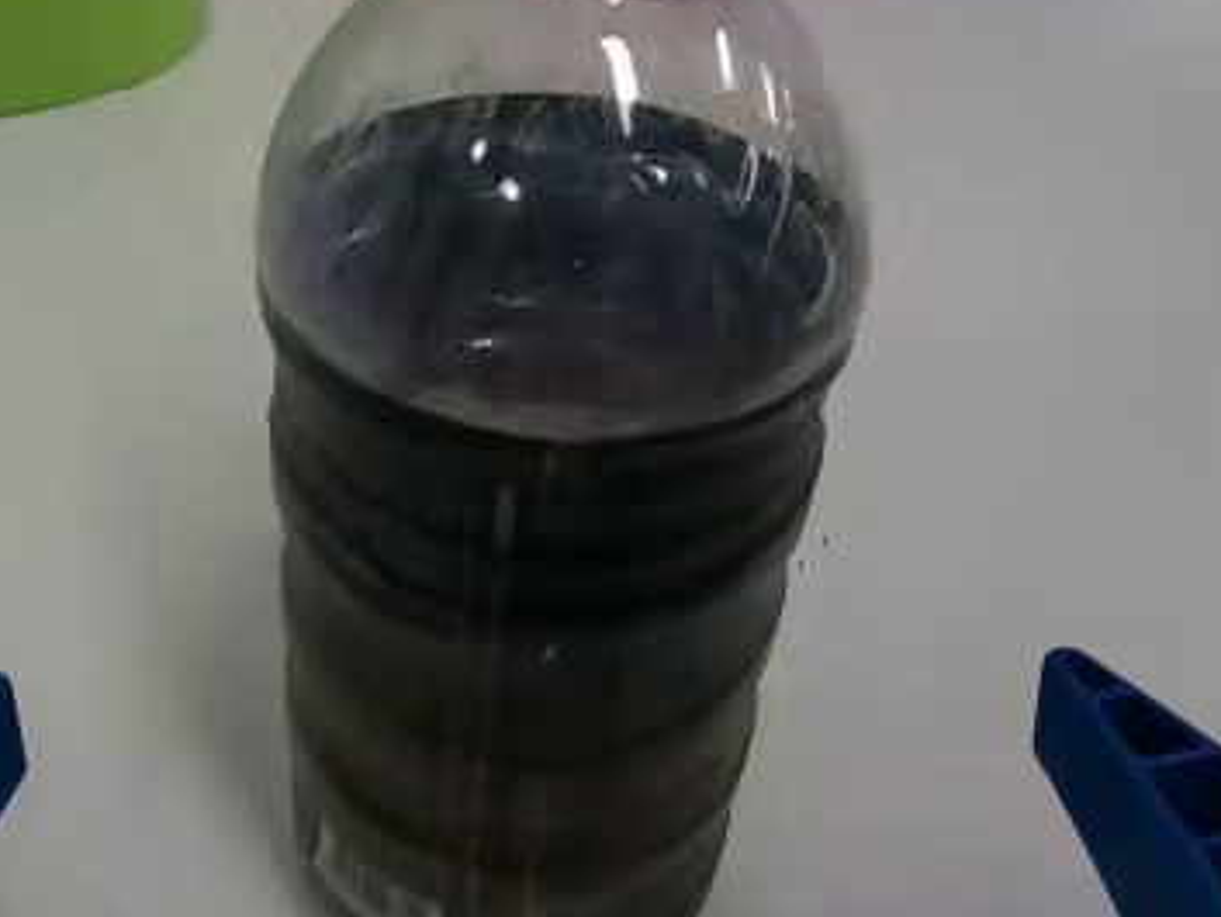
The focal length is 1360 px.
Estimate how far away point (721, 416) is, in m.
0.135
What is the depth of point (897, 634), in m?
0.258
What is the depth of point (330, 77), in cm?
14.0
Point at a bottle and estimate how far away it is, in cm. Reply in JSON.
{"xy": [558, 347], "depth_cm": 12.8}
